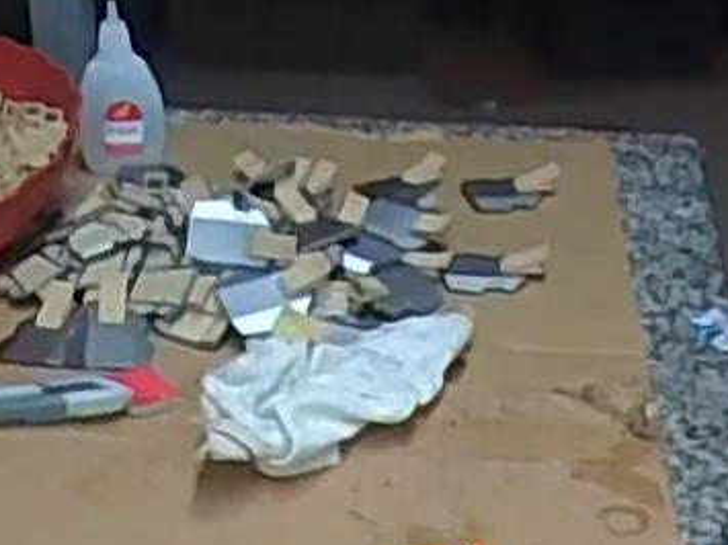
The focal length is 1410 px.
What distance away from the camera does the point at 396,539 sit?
486 mm

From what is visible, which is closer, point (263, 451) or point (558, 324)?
point (263, 451)

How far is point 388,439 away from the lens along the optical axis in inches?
20.73

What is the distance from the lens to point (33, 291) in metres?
0.627

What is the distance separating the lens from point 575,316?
0.630m

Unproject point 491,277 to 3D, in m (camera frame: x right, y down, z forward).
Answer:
(0.058, 0.002, 0.647)

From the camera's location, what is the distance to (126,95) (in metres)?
0.738

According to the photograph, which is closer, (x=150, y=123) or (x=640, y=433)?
(x=640, y=433)

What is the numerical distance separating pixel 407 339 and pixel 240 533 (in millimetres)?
117

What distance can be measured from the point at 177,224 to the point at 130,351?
0.324 ft

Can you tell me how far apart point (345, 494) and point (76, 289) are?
0.185 meters

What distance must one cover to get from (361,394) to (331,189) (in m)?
0.211

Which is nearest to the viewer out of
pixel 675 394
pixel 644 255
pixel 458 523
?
pixel 458 523

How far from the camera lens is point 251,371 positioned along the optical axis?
0.534 metres

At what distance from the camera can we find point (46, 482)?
1.663 ft

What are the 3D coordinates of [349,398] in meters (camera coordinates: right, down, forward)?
(-0.005, 0.047, 0.520)

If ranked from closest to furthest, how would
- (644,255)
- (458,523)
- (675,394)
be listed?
(458,523) → (675,394) → (644,255)

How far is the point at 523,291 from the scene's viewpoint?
25.27 inches

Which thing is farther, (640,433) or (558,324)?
(558,324)

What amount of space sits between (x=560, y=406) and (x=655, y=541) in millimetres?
82

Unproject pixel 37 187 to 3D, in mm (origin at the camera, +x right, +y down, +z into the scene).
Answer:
(-151, -39, 644)

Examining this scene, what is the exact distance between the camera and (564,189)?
0.735 m

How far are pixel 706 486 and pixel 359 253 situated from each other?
19.4 centimetres
